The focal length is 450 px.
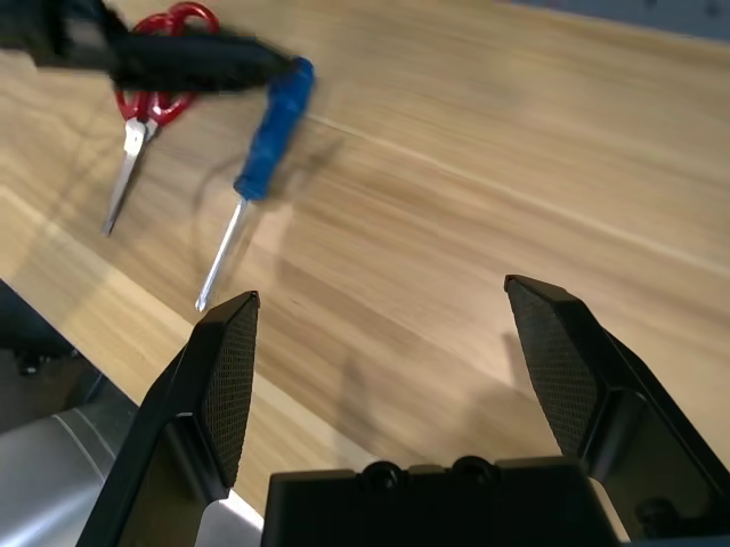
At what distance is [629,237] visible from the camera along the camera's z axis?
0.18 meters

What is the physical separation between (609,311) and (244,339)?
14.4 cm

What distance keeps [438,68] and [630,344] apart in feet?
0.53

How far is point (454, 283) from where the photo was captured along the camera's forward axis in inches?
7.93

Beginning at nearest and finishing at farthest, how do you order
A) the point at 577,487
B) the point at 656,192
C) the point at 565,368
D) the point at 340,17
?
the point at 577,487
the point at 565,368
the point at 656,192
the point at 340,17

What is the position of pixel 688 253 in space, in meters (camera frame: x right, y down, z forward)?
(0.129, -0.008, 0.174)

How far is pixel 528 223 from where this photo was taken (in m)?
0.20

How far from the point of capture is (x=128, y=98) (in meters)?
0.30

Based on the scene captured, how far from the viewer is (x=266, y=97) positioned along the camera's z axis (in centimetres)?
27.1

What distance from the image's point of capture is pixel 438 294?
0.664 feet

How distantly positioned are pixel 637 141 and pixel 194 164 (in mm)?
236

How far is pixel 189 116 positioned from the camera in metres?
0.29

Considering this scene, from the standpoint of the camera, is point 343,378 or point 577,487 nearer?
point 577,487

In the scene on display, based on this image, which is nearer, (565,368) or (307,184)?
(565,368)

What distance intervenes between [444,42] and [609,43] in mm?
79

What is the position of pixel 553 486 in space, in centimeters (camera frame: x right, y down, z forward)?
(2.7, 3.0, 6.2)

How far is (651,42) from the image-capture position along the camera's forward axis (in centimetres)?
19.9

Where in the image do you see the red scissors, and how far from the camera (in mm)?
(151,105), 291 mm
